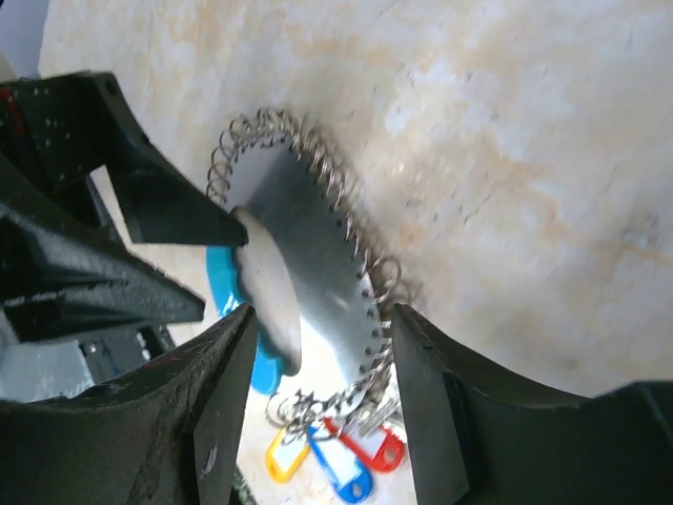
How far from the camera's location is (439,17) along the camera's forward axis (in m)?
0.18

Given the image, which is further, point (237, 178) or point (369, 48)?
point (237, 178)

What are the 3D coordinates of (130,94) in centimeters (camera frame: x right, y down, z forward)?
(-18.7, -14.7, 37.2)

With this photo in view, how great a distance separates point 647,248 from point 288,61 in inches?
7.89

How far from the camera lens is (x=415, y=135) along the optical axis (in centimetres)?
18.7

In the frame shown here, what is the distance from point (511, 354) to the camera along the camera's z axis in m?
0.16

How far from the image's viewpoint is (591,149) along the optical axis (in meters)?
0.14

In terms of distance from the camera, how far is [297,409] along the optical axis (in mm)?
243

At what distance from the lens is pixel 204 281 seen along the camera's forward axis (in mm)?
303

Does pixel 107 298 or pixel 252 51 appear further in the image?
pixel 252 51

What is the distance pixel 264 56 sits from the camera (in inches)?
9.93

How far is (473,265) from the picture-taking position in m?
0.17

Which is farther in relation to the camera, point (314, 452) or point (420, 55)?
point (314, 452)

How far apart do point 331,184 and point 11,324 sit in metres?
0.16

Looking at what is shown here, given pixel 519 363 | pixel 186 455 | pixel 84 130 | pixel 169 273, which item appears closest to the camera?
pixel 186 455

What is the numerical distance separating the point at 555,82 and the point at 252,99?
17.7 cm

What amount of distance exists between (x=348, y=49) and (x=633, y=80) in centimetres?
12.8

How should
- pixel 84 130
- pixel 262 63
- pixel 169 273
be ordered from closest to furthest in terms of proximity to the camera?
pixel 84 130 < pixel 262 63 < pixel 169 273

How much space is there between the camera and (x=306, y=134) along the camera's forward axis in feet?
0.76

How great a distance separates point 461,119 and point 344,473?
7.32 inches

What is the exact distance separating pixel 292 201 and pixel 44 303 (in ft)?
0.43

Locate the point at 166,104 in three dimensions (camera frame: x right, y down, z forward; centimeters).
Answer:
(-13.7, -12.2, 33.1)

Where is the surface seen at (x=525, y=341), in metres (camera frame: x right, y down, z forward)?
(0.073, 0.033, 0.159)
